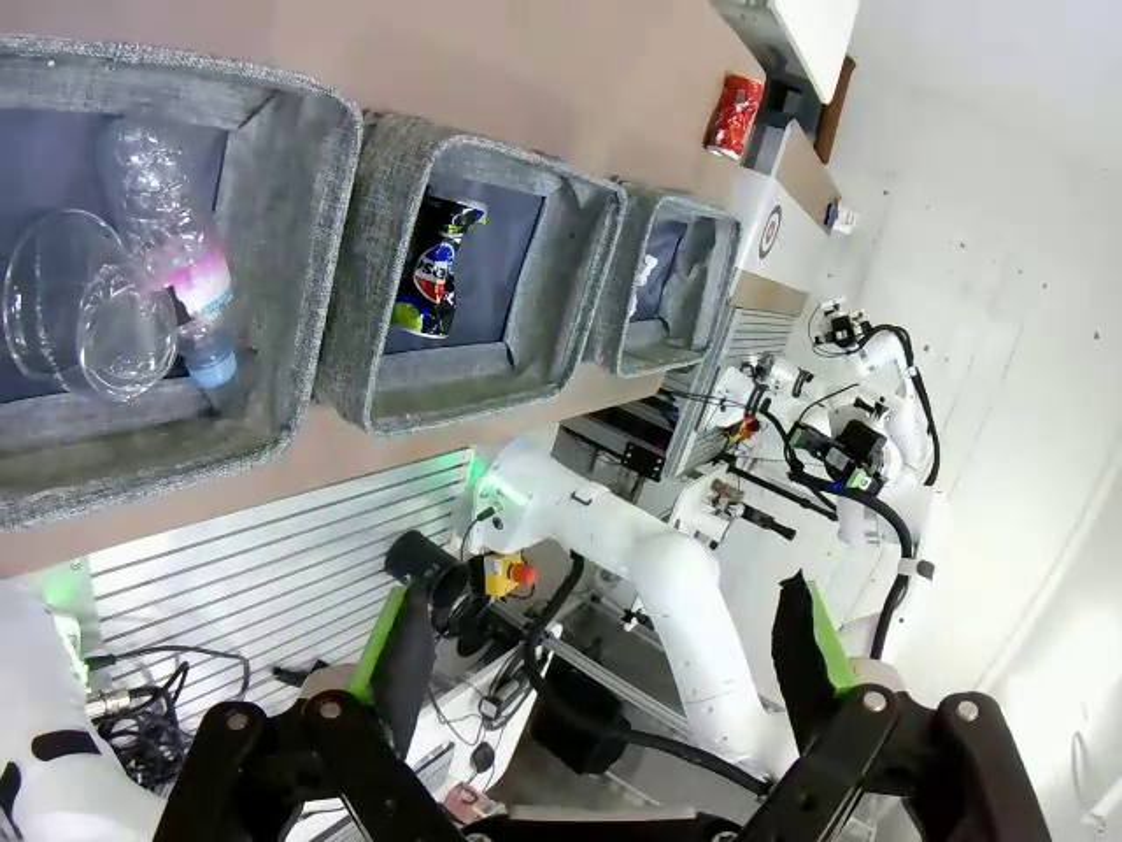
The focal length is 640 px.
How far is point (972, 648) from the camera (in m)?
2.974
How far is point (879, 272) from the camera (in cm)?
317.0
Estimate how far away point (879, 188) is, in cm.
308.6
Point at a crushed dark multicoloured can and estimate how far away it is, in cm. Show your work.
Location: (426, 288)
Endpoints: (415, 332), (457, 200)
Size in the image = sqrt((457 - 415)^2 + (332 - 200)^2) = 139 px
Real size: about 10.7 cm
Depth = focal length * real size / size in the image = 640 * 10.7 / 139 = 49.3 cm
